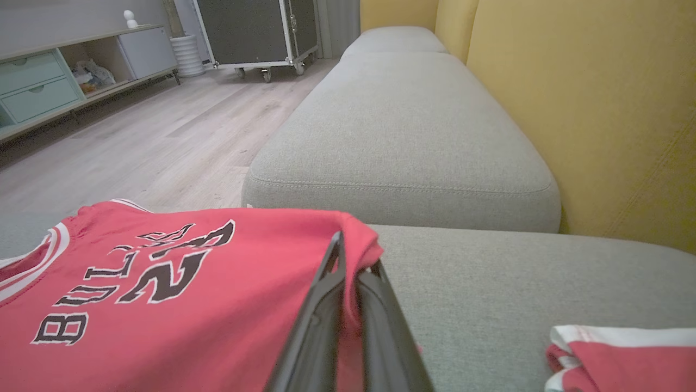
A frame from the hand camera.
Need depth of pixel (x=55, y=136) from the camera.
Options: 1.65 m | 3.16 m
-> 1.65 m
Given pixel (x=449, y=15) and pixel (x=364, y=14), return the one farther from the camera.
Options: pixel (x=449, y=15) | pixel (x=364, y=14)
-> pixel (x=364, y=14)
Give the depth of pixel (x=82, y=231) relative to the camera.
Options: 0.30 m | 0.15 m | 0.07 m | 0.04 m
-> 0.30 m
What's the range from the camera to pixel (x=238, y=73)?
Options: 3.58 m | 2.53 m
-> 2.53 m
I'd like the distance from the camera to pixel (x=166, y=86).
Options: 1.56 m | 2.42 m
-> 2.42 m
